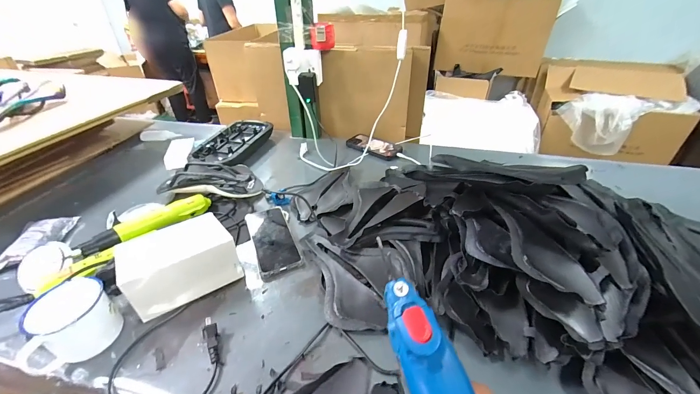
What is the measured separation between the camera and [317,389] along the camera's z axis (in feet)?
0.851

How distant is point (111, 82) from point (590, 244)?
1307 mm

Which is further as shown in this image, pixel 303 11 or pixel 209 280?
pixel 303 11

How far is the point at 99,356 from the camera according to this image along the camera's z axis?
0.443m

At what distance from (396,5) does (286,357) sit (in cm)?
275.9

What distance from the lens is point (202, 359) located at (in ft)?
1.367

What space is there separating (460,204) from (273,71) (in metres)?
0.794

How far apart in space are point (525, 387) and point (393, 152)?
24.82 inches

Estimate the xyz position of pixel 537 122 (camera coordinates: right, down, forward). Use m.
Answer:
(1.503, -0.597, 2.411)

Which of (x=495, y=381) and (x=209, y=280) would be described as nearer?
(x=495, y=381)

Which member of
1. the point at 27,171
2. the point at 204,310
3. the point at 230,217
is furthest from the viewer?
the point at 27,171

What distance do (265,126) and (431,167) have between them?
63.1 centimetres

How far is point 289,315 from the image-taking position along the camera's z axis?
475mm

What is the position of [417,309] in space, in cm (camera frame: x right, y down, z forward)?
(4.5, 7.5, 20.0)

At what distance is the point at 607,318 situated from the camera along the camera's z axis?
1.243 ft

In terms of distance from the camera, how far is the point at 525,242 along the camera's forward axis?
0.415 meters

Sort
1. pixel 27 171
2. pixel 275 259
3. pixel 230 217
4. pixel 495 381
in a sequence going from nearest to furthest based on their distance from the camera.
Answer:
pixel 495 381, pixel 275 259, pixel 230 217, pixel 27 171

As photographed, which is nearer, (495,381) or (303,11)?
(495,381)

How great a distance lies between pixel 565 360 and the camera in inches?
14.47

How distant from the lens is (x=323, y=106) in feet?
3.187

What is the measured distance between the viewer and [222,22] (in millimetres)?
2395

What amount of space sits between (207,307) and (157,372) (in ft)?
0.334

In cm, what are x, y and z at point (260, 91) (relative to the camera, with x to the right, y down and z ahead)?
(-30.7, -36.3, 103.8)
